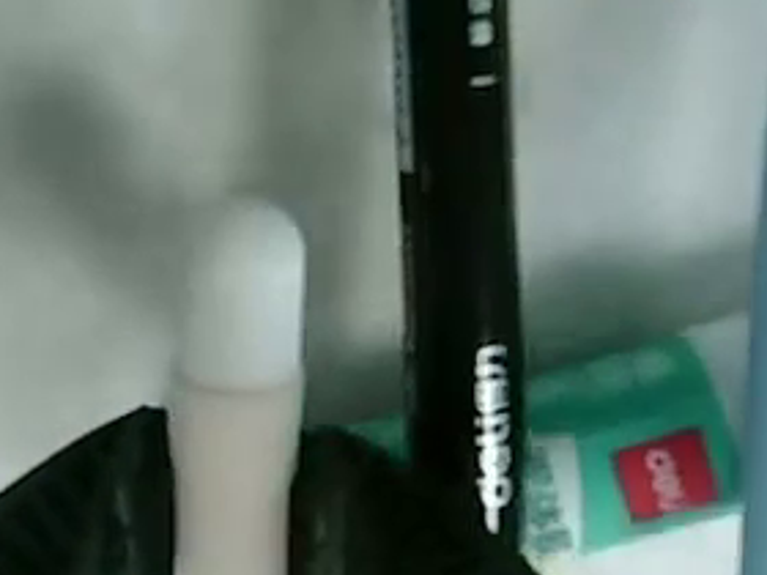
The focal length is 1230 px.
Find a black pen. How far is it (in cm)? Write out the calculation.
Pixel: (456, 127)
Endpoints: (396, 89), (508, 85)
Size in pixels = √((508 − 396)² + (89 − 85)²) = 112 px
Physical size ≈ 1.1 cm
Distance = focal length × physical size / size in pixels = 1230 × 1.1 / 112 = 12.1 cm
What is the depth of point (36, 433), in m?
0.15
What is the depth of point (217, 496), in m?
0.13
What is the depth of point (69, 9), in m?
0.13
